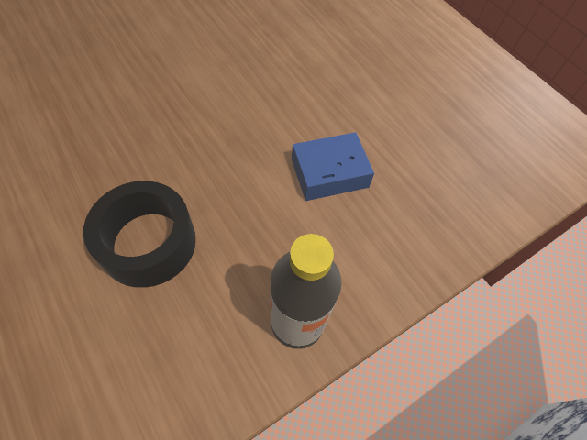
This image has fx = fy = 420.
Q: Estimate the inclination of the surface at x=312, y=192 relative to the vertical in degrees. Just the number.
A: 0
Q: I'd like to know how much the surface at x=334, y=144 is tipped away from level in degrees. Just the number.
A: 0
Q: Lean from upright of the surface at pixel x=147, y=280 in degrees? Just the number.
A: 0
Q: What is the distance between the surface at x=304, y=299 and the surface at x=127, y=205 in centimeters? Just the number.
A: 25.9
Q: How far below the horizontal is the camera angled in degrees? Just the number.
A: 61
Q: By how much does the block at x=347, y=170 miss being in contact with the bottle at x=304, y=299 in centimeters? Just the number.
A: 12.1
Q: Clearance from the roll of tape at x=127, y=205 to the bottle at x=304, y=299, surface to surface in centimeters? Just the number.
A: 11.0
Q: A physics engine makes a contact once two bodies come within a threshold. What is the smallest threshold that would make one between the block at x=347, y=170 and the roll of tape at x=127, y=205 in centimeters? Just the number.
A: 13.8
